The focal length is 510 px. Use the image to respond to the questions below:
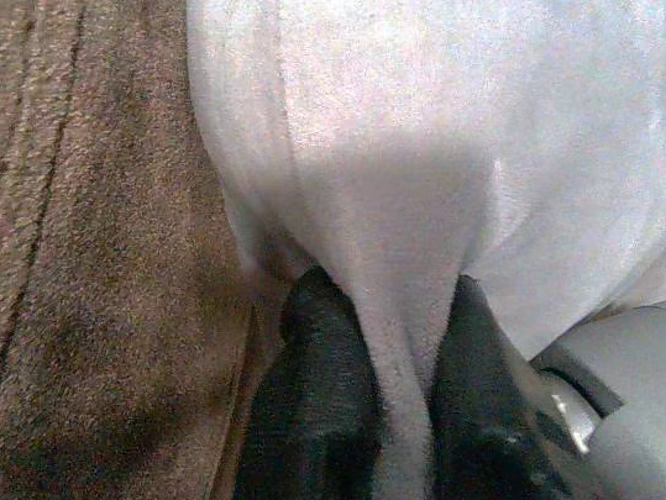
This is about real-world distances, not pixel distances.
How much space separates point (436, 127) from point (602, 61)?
46mm

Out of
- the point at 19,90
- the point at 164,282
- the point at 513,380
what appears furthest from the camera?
the point at 164,282

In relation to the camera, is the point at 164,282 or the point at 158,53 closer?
the point at 158,53

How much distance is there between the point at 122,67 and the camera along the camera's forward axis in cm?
9.2

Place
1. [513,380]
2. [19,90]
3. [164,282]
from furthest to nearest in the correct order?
[164,282], [19,90], [513,380]

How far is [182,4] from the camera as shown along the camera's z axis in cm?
9.2

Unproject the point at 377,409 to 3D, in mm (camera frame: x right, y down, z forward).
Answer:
(5, 20, 62)

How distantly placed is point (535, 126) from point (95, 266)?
83 mm

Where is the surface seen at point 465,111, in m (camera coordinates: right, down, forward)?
(0.019, -0.020, 0.074)

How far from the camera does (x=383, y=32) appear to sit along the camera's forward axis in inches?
2.82

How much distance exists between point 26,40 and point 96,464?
8.1 cm

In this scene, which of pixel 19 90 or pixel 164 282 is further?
pixel 164 282

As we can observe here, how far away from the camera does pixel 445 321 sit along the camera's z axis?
6.7 centimetres

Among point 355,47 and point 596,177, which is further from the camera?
point 596,177

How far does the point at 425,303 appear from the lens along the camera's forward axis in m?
0.068

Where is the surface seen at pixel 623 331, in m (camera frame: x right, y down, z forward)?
(0.070, 0.020, 0.120)

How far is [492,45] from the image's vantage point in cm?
7.7

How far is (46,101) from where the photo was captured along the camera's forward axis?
3.36 inches

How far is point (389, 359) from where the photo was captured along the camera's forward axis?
65 millimetres

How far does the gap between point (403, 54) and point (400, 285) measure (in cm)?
3.3

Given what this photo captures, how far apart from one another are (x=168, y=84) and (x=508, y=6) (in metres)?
0.060

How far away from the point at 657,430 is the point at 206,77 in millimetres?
119

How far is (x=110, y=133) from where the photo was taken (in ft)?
0.305
